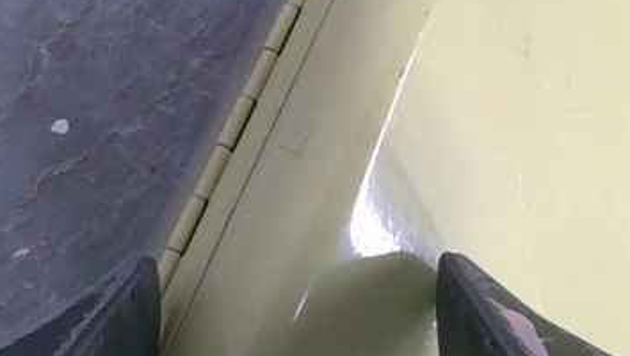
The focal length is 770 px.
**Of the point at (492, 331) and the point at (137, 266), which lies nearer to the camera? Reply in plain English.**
The point at (492, 331) is in front.

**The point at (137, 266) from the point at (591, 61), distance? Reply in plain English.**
About 4 in apart.

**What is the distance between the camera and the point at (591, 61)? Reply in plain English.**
It's about 7 in away.

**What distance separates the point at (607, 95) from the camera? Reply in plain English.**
Looks like 7 in.

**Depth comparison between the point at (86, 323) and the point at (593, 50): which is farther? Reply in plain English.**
The farther one is the point at (593, 50).

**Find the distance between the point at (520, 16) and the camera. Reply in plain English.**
6 in, roughly.

